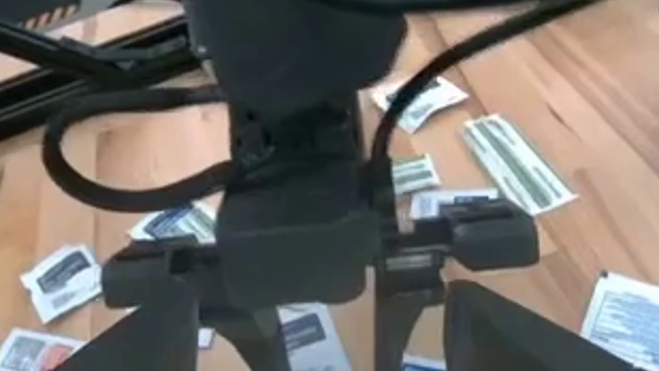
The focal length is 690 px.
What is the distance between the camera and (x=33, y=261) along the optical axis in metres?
0.47

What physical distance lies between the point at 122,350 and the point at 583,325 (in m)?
0.31

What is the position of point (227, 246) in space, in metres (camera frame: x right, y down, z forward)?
(-0.034, 0.020, 0.226)

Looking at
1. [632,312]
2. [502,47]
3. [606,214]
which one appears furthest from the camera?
[502,47]

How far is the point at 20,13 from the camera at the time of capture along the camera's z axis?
282.3cm

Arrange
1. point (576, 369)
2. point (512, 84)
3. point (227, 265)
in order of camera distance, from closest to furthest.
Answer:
1. point (576, 369)
2. point (227, 265)
3. point (512, 84)

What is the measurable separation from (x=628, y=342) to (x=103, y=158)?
0.39 metres

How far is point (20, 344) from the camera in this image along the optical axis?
418 mm

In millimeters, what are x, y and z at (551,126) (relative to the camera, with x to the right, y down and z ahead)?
(138, -37, 452)

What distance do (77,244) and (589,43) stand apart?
38.6 centimetres

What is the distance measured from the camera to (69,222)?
0.49 metres

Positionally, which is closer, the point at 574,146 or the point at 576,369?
the point at 576,369

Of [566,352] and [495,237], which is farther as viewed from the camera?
[495,237]

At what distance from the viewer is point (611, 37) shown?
501mm

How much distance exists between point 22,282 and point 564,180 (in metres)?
0.36

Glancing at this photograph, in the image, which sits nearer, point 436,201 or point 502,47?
point 436,201

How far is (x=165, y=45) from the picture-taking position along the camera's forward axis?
0.60 metres

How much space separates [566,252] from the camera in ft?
1.25

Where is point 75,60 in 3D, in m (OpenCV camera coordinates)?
(-0.217, -0.107, 0.572)

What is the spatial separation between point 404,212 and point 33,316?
24.7cm

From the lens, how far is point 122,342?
0.08 meters

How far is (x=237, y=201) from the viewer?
24.3cm

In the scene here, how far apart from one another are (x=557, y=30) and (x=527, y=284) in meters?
0.23
